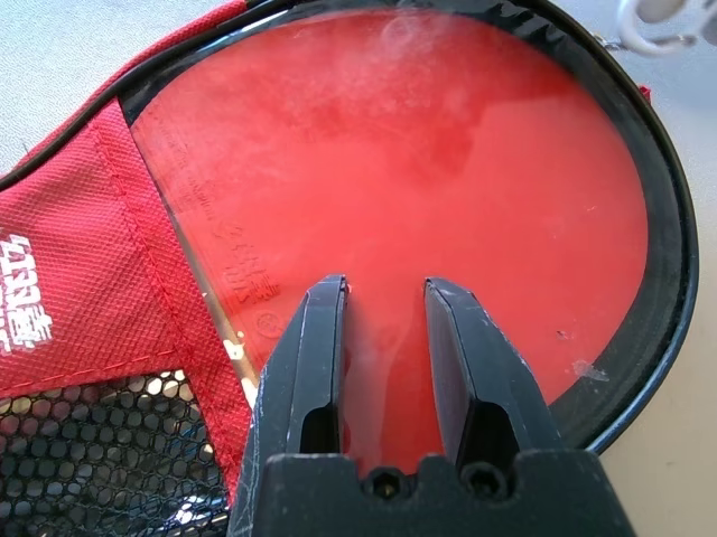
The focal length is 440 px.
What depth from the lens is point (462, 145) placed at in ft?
0.48

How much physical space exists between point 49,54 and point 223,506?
6.42 inches

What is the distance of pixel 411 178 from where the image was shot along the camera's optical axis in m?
0.14

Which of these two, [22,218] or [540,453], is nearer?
[540,453]

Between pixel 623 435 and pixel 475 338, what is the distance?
0.215ft

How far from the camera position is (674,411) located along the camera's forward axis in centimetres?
12.4

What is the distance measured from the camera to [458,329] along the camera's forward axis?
0.316 ft

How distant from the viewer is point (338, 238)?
13.2 cm

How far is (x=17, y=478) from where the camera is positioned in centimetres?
10.3

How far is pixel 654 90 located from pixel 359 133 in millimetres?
113

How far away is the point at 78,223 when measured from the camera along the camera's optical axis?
12.5 centimetres

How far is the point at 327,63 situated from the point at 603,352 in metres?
0.13

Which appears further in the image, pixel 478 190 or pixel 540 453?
pixel 478 190

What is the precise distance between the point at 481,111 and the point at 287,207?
2.94 inches

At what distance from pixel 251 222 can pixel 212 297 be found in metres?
0.03

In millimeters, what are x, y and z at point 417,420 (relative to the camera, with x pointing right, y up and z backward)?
(17, -40, -116)

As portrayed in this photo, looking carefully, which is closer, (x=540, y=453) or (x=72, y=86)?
(x=540, y=453)

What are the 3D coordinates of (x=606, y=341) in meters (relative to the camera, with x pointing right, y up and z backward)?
(0.075, -0.022, -0.128)

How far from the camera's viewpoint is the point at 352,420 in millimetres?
114

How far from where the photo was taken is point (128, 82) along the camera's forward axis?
0.14 meters

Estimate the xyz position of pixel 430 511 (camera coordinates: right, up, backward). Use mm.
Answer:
(10, -30, -55)
